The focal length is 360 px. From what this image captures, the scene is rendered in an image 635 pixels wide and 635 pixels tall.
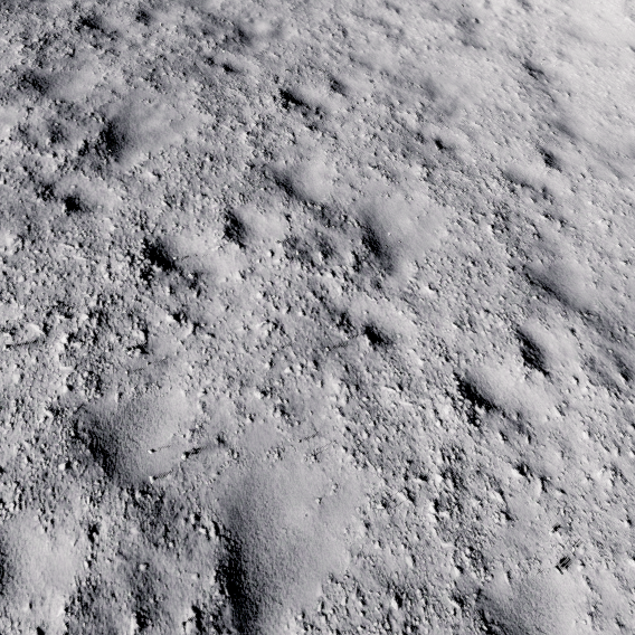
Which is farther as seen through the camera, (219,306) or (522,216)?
(522,216)

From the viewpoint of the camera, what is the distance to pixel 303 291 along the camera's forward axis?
14.7 ft

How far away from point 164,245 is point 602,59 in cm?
1083

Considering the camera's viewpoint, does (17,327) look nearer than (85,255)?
Yes

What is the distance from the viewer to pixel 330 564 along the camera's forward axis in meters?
3.11

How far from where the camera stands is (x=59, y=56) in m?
6.06

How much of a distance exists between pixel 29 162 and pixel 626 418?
8.18 meters

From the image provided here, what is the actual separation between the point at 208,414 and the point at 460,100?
7549 millimetres

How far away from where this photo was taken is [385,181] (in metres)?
5.77

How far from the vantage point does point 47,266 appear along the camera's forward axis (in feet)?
13.1

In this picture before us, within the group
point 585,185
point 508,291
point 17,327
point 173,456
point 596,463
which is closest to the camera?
point 173,456

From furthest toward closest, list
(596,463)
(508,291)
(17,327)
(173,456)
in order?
(508,291), (596,463), (17,327), (173,456)

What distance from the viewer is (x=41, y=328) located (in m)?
3.63

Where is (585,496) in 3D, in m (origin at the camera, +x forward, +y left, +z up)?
(3.83, -2.85, -1.92)

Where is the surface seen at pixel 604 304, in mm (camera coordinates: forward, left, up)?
(5195, -4034, 169)

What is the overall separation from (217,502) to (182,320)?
76.2 inches

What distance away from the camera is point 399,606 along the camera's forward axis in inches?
121

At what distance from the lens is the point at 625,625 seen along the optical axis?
3.32m

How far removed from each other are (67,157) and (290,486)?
517cm

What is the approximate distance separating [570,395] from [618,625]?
2222mm

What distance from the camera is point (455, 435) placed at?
393 centimetres

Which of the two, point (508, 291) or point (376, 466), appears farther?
point (508, 291)

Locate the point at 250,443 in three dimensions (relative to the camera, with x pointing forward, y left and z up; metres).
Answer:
(3.47, 0.66, -1.25)
